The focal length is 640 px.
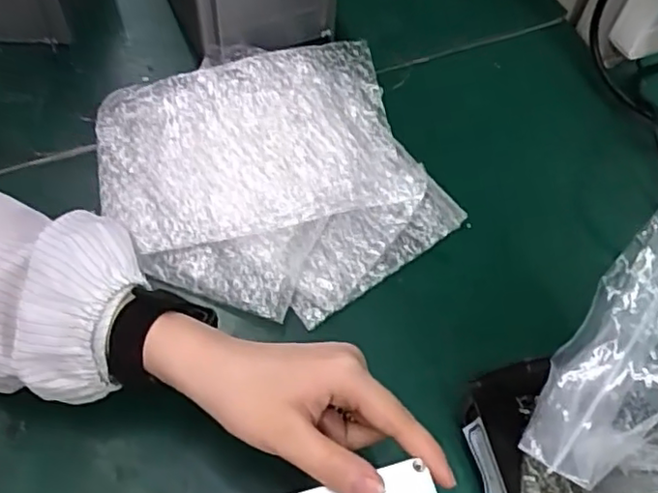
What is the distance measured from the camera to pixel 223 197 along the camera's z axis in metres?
0.47

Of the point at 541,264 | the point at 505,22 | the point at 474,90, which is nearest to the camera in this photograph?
the point at 541,264

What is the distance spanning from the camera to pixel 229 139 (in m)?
0.49

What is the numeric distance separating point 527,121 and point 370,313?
23.1 cm

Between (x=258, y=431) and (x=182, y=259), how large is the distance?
180 mm

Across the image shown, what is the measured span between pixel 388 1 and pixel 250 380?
42.7cm

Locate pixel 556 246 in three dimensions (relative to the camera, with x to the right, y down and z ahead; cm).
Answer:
(17.9, 0.0, 50.6)

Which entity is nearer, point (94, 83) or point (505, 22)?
point (94, 83)

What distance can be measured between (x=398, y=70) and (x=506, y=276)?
208 millimetres

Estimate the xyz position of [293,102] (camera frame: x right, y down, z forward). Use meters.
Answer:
(-0.027, -0.111, 0.498)

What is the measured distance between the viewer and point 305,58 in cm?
51.1

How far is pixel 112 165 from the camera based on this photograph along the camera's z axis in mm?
474

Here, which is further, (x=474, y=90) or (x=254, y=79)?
(x=474, y=90)

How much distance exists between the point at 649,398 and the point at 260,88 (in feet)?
1.14

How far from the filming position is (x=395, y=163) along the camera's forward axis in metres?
0.49

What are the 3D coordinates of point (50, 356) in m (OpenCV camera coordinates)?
(-0.148, 0.059, 0.343)

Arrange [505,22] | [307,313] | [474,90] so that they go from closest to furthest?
[307,313] → [474,90] → [505,22]

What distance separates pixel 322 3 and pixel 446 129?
0.482 ft

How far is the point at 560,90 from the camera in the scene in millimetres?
563

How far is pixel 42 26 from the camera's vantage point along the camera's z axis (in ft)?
1.74

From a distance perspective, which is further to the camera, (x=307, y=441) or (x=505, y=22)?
(x=505, y=22)

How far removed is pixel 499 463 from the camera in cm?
37.7

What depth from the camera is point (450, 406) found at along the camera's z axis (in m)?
0.43
